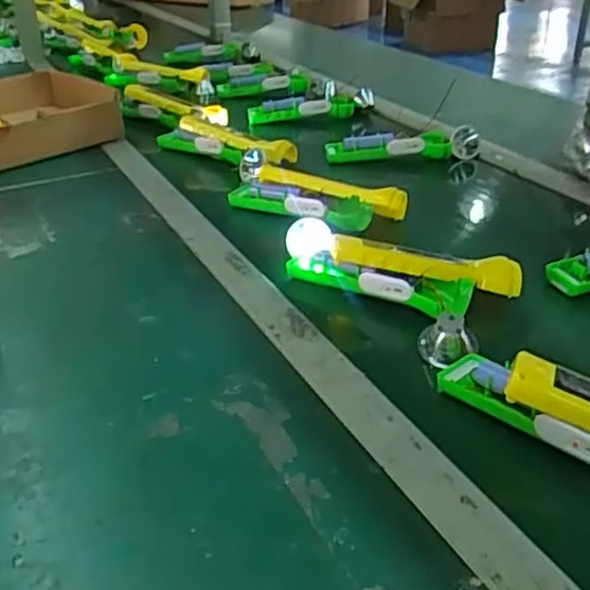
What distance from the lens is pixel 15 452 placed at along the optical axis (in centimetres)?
44.4

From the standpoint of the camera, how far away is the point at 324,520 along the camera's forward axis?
39.9 cm

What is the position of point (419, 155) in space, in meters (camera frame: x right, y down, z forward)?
(0.165, -0.184, 0.920)

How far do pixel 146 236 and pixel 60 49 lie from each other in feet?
3.535

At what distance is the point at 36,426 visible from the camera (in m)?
0.467

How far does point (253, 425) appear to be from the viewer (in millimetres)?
469

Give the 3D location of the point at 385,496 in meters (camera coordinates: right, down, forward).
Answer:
(0.052, 0.117, 0.412)

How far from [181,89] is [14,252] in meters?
0.624

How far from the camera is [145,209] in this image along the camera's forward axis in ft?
2.519

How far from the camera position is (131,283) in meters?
0.624

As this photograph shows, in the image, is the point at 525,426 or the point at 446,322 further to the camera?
the point at 446,322

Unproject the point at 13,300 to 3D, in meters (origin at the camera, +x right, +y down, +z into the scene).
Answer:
(-0.248, 0.005, 0.609)

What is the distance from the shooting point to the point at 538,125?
65.12 inches

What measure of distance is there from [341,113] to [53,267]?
23.02 inches

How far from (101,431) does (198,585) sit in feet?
0.452

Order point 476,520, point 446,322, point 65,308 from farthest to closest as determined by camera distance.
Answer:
point 65,308 > point 446,322 > point 476,520

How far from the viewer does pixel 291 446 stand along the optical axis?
1.478 ft

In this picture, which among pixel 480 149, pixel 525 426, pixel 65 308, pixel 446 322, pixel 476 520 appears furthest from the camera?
pixel 480 149

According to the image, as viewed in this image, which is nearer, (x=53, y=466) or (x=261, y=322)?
(x=53, y=466)

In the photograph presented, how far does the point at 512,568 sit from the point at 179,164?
736 millimetres

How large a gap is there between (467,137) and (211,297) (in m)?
0.480

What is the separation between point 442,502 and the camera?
0.406m

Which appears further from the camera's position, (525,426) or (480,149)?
(480,149)
